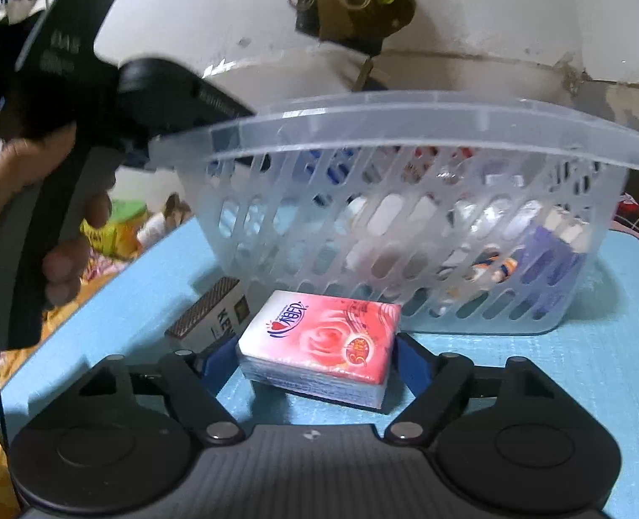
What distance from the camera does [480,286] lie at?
14.8cm

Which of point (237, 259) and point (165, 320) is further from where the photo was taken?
point (165, 320)

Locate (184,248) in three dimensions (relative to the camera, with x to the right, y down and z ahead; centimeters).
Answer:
(-14.3, -1.2, 31.2)

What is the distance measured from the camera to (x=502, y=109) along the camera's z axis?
0.312 feet

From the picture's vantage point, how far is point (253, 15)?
69.4cm

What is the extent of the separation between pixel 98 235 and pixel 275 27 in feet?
2.761

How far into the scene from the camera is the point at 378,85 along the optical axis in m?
0.782

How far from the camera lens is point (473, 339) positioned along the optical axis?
16.6cm

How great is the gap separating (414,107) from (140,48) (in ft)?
3.469

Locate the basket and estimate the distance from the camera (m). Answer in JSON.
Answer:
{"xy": [404, 122], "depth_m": 0.110}

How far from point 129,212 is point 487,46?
1.268m

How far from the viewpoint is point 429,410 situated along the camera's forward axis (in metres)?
0.063

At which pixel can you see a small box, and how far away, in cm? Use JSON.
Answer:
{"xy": [213, 319], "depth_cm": 16.9}

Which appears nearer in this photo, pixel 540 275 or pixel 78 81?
pixel 78 81

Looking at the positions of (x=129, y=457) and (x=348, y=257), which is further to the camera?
(x=348, y=257)

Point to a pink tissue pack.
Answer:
(324, 341)

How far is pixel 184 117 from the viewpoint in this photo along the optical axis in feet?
0.475

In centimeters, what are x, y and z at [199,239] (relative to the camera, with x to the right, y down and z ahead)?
(-13.2, -2.2, 32.7)

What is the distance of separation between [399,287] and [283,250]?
0.220 ft

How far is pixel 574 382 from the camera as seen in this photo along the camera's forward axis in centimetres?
12.0
